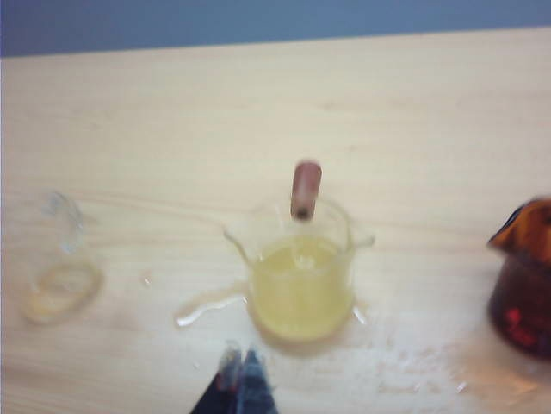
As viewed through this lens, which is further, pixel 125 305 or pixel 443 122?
pixel 443 122

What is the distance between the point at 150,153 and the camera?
387 millimetres

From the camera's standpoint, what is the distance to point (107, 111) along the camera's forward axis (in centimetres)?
47.1

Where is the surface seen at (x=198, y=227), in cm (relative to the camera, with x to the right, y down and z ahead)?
(-6.2, 1.6, 29.8)

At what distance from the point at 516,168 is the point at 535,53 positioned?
0.24 m

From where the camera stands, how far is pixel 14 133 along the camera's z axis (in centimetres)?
45.8

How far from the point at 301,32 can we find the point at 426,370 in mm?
489

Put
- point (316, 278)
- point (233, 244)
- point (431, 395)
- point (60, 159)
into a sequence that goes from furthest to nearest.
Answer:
1. point (60, 159)
2. point (233, 244)
3. point (316, 278)
4. point (431, 395)

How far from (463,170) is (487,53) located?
0.24 m

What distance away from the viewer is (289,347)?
0.21m

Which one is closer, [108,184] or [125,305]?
[125,305]

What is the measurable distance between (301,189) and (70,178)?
0.24m

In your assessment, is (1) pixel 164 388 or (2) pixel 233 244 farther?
(2) pixel 233 244

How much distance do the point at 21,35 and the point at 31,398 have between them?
0.64m

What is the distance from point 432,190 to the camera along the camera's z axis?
0.982ft

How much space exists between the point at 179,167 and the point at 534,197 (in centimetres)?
28.8

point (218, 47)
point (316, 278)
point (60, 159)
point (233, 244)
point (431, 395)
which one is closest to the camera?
point (431, 395)

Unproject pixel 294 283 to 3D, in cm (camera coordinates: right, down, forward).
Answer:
(0.9, 4.9, 24.7)

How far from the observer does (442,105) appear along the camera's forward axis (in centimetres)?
39.2

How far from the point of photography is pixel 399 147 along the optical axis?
346 millimetres

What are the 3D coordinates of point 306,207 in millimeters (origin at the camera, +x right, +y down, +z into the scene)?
(17, 1, 245)

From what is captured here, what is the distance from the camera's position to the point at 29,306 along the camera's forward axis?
0.26 metres

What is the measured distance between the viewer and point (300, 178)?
0.26m
